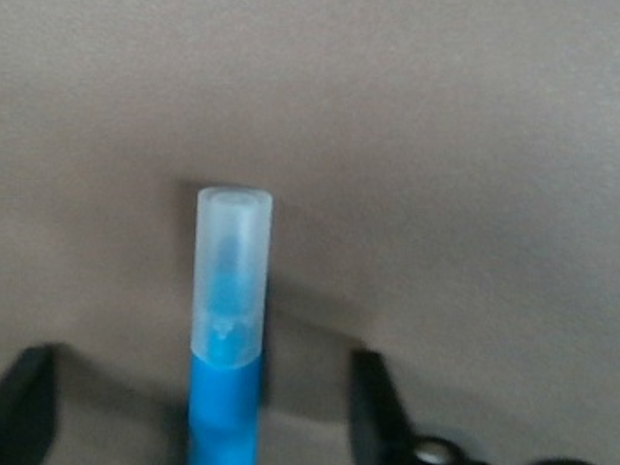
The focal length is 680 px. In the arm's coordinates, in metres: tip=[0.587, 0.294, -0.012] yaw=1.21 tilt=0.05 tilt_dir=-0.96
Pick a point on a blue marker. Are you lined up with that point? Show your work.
Blue marker: at (222, 413)
Where the gripper would land: (207, 382)
Gap right in the picture ~ 0.005 m
Gap up in the picture ~ 0.003 m
Picture right, in the arm's axes = (cos(yaw), sin(yaw)) = (cos(1.21), sin(1.21)) = (0.353, 0.936)
Picture up, in the arm's axes = (-sin(yaw), cos(yaw)) = (-0.936, 0.353)
Move = gap right * picture right + gap up * picture up = 0.005 * (0.353, 0.936) + 0.003 * (-0.936, 0.353) = (-0.001, 0.006) m
New position = tip + move = (0.587, 0.294) + (-0.001, 0.006) = (0.586, 0.300) m
Distance to move = sqrt((-0.001)**2 + 0.006**2) = 0.006 m
Lined up (within 0.02 m)? 0.006 < 0.02, so yes
